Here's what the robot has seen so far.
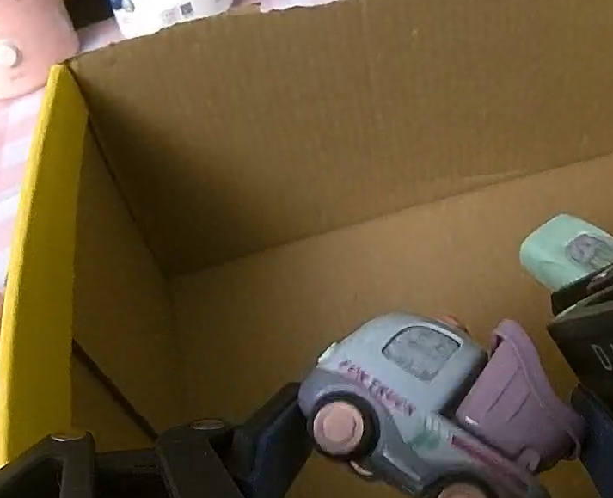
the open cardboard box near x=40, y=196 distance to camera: 16.4 cm
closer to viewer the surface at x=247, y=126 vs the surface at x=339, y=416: the surface at x=339, y=416
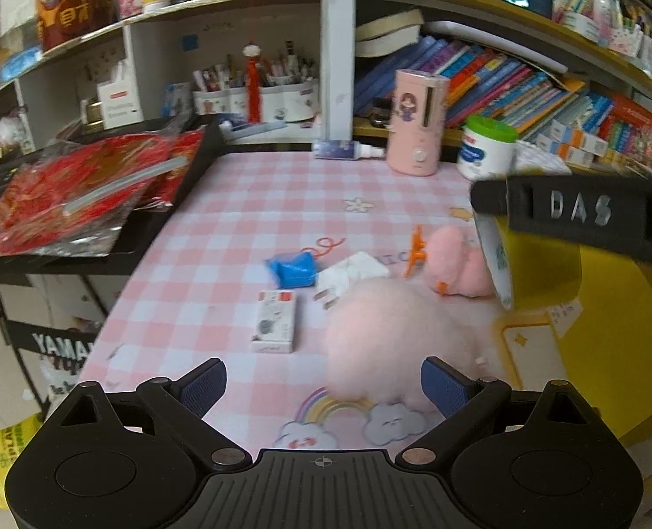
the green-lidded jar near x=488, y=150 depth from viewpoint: 44.7 cm
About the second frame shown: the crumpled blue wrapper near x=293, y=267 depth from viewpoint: 28.9 cm
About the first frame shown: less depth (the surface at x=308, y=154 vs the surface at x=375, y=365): the surface at x=375, y=365
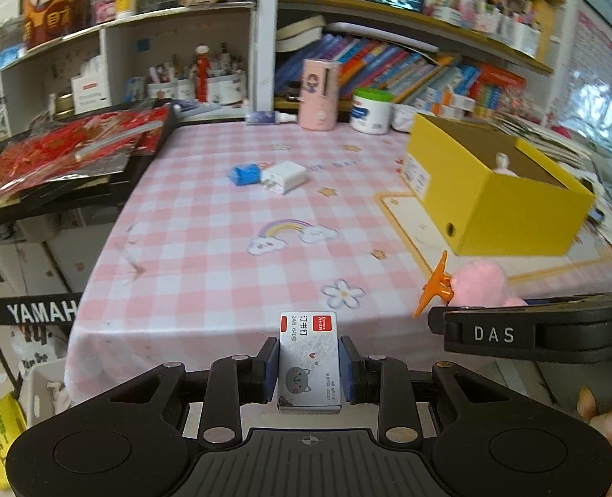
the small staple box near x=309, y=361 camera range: 13.6 cm
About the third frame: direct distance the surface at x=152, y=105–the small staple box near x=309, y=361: 64.6 cm
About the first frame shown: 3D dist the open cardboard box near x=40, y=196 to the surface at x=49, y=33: 32.9 cm
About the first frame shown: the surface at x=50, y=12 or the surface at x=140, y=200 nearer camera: the surface at x=140, y=200
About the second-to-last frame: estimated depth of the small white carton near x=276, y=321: 25.3 cm
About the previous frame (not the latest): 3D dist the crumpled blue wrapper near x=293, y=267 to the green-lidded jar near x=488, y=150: 37.4 cm
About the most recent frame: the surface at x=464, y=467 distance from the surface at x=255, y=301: 25.2 cm
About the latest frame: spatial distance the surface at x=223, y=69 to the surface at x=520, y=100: 96.7 cm
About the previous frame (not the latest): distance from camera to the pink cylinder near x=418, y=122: 43.6 cm
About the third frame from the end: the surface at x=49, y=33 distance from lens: 43.3 cm
